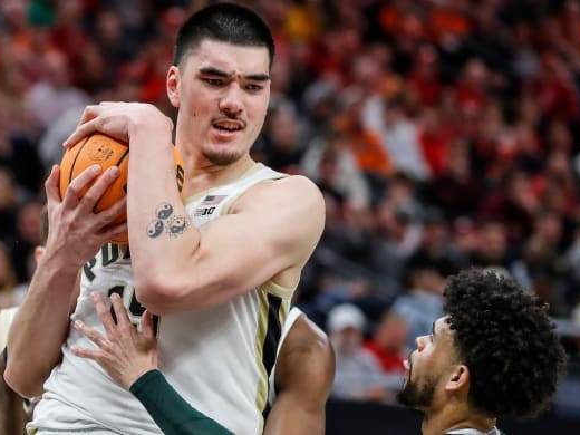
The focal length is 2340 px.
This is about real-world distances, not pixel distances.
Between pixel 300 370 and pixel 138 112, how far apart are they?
189 centimetres

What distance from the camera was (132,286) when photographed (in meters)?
6.73

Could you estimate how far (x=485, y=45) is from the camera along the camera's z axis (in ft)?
87.7

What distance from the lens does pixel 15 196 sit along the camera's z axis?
56.2 feet

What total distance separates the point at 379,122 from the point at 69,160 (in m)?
16.2

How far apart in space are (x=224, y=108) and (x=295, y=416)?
1.39 m

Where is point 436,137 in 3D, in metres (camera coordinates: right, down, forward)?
(1.43, -0.78, 22.85)

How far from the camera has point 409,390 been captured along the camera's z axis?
6.97m

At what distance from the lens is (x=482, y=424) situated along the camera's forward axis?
268 inches

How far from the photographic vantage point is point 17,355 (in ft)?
22.7

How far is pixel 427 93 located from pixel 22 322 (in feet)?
57.9

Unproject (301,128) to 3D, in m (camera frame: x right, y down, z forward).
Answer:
(0.11, -0.81, 21.37)

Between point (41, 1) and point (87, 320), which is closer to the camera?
point (87, 320)

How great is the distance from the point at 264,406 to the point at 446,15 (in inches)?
789

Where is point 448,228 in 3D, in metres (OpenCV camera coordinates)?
(1.42, 0.09, 20.92)

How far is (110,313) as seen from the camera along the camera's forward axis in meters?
6.70

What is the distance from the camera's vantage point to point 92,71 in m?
20.7

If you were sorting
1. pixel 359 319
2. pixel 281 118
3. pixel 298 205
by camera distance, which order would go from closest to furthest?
pixel 298 205, pixel 359 319, pixel 281 118

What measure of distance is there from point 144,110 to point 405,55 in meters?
18.3

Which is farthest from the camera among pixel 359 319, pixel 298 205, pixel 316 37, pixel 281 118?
pixel 316 37

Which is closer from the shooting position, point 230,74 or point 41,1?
point 230,74

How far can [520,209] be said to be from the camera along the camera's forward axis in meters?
21.4

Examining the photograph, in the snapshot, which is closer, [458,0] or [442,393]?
[442,393]
